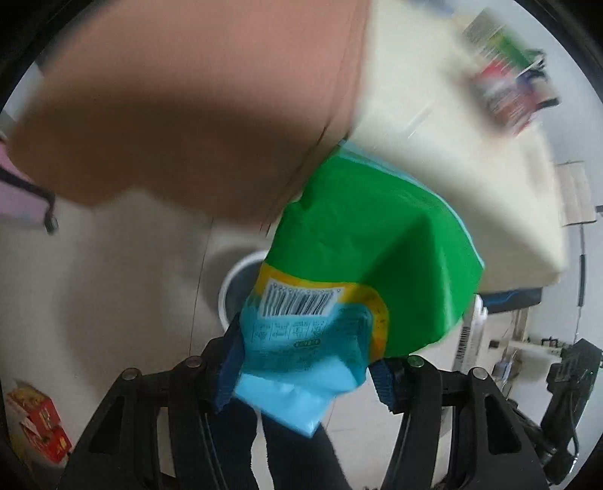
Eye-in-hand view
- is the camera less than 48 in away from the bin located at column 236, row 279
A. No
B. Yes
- B.
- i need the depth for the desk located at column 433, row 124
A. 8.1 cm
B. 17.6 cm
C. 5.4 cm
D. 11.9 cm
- D.
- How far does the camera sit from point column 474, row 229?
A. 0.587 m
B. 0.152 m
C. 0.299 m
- B.
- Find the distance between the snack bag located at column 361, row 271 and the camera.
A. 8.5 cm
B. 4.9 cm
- A.
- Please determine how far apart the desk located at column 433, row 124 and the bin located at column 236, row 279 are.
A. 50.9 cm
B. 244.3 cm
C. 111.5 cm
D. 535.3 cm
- A.
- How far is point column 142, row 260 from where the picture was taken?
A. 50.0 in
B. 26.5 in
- B.
